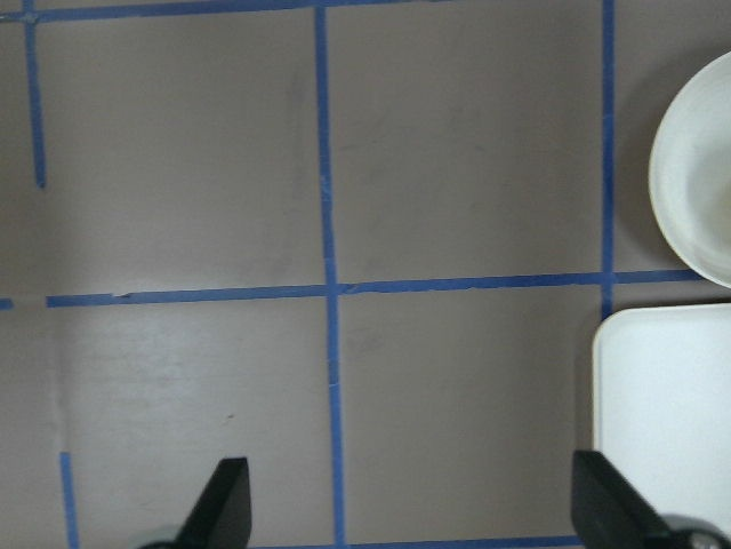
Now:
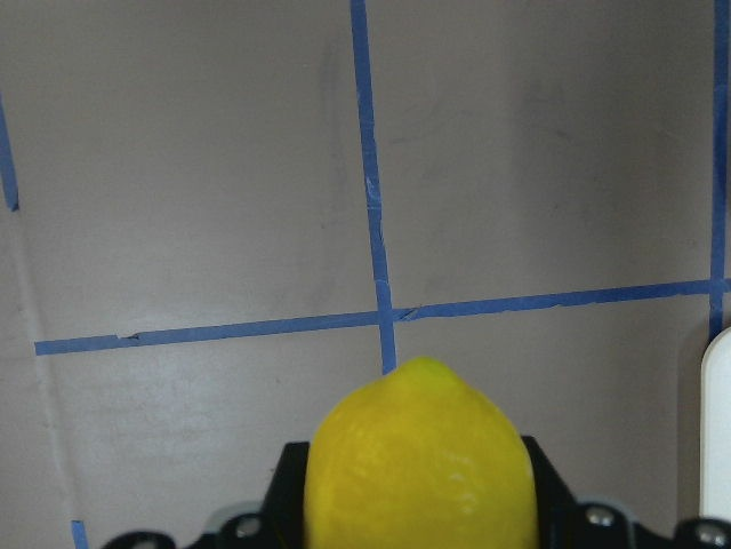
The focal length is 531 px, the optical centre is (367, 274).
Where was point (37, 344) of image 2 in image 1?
[47, 298]
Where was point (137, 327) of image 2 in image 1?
[129, 288]
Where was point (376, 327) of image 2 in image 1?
[324, 298]
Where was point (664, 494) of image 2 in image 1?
[566, 459]
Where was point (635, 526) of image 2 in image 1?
on the gripper
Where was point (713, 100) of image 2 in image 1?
[600, 126]
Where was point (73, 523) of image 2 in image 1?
[61, 454]
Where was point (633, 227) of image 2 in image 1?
[536, 226]
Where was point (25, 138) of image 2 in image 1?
[54, 132]
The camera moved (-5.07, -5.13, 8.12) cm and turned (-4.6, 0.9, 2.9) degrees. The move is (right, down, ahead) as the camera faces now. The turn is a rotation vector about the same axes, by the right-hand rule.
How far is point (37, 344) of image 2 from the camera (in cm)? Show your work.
Match in image 1: (47, 298)
Lens distortion: small
With the camera's turn undone = (47, 298) rotated by (4.6, -0.9, -2.9) degrees = (37, 272)
Parallax in y = 272 - 344 = -72 px
Pixels from centre = 272 - 274 = -2 px
Depth = (focal length × move down - pixels from centre × move ahead) / parallax = (531 × (-5.13) - (-2) × 8.12) / (-72) = (-2724.03 - (-16.24)) / (-72) = -2707.79 / (-72) = 37.6 cm
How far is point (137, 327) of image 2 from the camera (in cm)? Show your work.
Match in image 1: (129, 288)
Lens distortion: small
With the camera's turn undone = (129, 288) rotated by (4.6, -0.9, -2.9) degrees = (119, 258)
Parallax in y = 258 - 327 = -69 px
Pixels from centre = 258 - 274 = -16 px
Depth = (focal length × move down - pixels from centre × move ahead) / parallax = (531 × (-5.13) - (-16) × 8.12) / (-69) = (-2724.03 - (-129.92)) / (-69) = -2594.11 / (-69) = 37.6 cm
